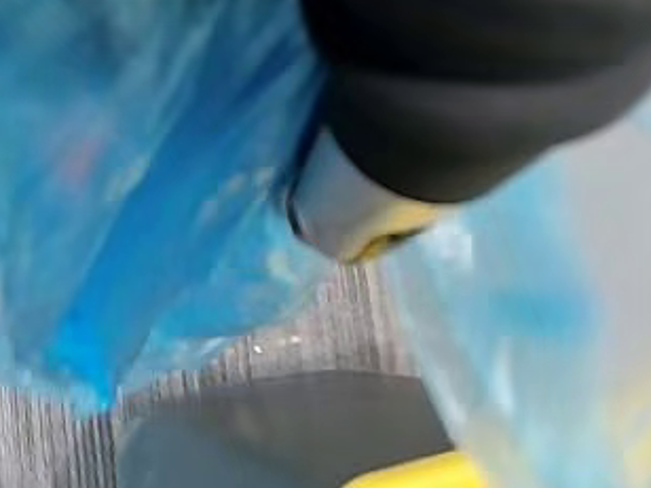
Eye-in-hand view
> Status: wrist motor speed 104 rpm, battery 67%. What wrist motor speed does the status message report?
The status message reports a wrist motor speed of 104 rpm.
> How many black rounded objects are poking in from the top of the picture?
There is one black rounded object coming in from the top.
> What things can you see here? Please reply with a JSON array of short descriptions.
["crinkled blue translucent plastic", "black rounded object with a pale tip", "dark grey flat piece", "yellow piece at the bottom edge", "grey streaked surface"]
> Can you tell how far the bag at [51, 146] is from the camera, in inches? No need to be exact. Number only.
4
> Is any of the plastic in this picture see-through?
Yes, some of the thin plastic is see-through.
